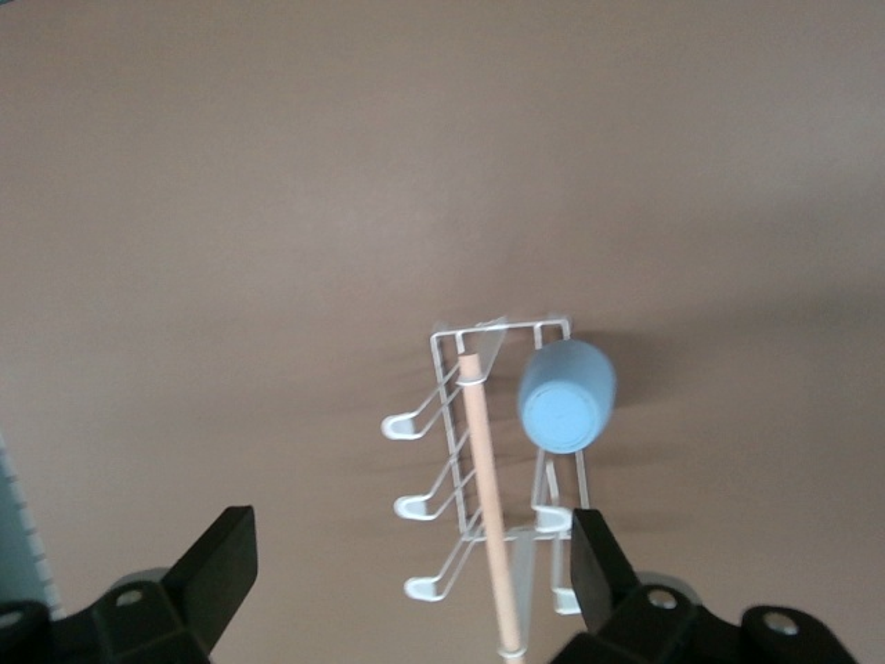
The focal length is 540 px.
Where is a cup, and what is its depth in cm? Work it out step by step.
Location: (566, 396)
Opposite edges: (521, 377), (610, 416)
Apparent size = √((610 − 521)² + (416 − 377)²) = 97 px
True size ≈ 6.9 cm
Depth = focal length × true size ÷ apparent size = 540 × 6.9 ÷ 97 = 38.4 cm
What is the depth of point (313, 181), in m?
0.535
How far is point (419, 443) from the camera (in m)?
0.575
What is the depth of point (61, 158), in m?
0.588
